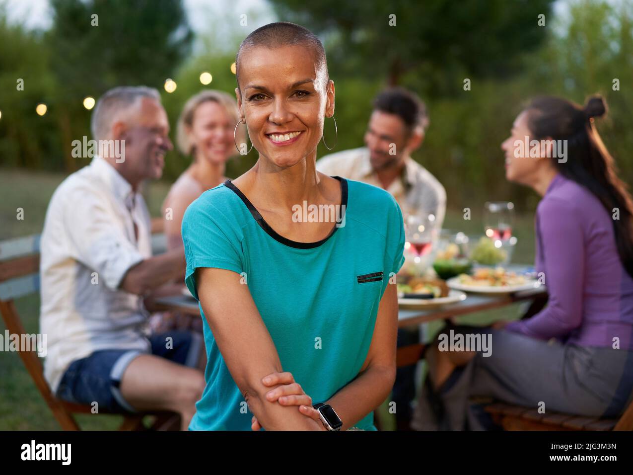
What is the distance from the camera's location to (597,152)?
3.27 metres

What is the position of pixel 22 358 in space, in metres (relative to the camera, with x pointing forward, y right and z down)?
(3.02, -1.22, 0.50)

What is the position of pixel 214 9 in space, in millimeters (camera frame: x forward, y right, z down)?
(29388, -4124, -9243)

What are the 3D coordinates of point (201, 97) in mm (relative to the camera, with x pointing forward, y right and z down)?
(4702, -747, -909)

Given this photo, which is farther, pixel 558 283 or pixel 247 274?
pixel 558 283

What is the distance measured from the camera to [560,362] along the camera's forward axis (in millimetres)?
3085

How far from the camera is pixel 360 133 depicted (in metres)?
13.5

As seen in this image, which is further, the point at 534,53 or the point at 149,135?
the point at 534,53

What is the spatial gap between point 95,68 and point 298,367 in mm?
8927

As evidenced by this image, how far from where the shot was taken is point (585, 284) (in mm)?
3137

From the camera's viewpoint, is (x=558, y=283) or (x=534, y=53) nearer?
(x=558, y=283)

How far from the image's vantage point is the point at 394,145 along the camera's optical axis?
4815 millimetres

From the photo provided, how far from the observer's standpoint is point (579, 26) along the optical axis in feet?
35.8

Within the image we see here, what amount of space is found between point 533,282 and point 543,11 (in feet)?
25.9

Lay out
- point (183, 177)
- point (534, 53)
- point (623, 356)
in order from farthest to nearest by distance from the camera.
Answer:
point (534, 53), point (183, 177), point (623, 356)

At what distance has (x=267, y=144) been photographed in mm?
1882

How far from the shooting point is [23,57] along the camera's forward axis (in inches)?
689

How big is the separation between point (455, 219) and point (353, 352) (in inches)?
440

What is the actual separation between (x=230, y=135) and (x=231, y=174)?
29.8ft

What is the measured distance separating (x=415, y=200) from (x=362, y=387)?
3193mm

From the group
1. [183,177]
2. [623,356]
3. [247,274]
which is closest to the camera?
[247,274]

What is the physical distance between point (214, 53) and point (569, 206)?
27.7 m

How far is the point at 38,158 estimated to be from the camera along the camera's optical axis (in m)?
17.3
